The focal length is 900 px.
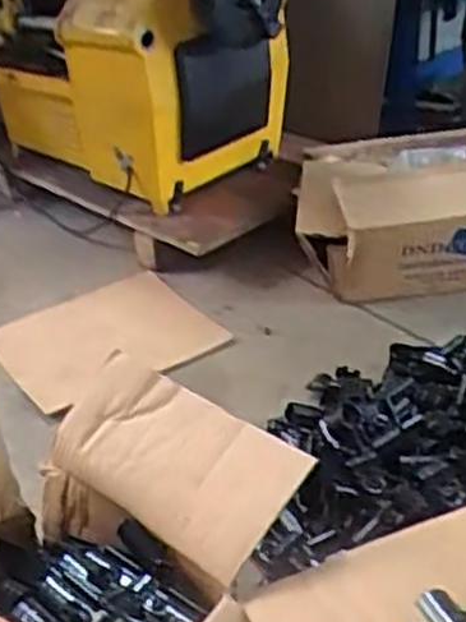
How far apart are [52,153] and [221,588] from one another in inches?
45.14

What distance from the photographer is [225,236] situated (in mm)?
1576

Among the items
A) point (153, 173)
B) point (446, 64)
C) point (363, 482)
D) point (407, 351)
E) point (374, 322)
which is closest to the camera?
point (363, 482)

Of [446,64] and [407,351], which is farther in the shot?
[446,64]

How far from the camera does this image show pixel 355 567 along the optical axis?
0.77 meters

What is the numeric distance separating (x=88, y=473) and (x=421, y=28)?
141.6 centimetres

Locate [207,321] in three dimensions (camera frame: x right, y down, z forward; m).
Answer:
(-0.039, 0.016, 1.366)

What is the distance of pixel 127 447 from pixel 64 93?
3.022 ft

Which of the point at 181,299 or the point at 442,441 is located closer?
the point at 442,441

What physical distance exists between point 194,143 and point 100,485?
2.782 ft

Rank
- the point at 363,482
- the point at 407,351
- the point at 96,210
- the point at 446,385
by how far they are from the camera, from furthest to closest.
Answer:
the point at 96,210, the point at 407,351, the point at 446,385, the point at 363,482

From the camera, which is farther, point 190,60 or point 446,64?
point 446,64

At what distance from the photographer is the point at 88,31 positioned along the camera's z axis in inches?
57.39

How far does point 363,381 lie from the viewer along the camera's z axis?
1.16 metres

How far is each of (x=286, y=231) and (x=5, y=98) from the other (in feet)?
2.15

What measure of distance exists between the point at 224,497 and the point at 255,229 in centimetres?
81.0

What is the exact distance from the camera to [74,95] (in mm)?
1573

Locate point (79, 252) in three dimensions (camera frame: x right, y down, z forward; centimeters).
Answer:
(-28.4, -10.8, 165.5)

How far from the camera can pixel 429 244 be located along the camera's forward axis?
1290 mm

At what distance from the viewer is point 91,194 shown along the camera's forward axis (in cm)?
163.7

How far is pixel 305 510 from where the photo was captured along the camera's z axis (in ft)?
3.16

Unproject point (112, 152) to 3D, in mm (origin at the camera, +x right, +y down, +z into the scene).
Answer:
(-205, -269, 1541)

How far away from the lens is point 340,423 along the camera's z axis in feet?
3.26
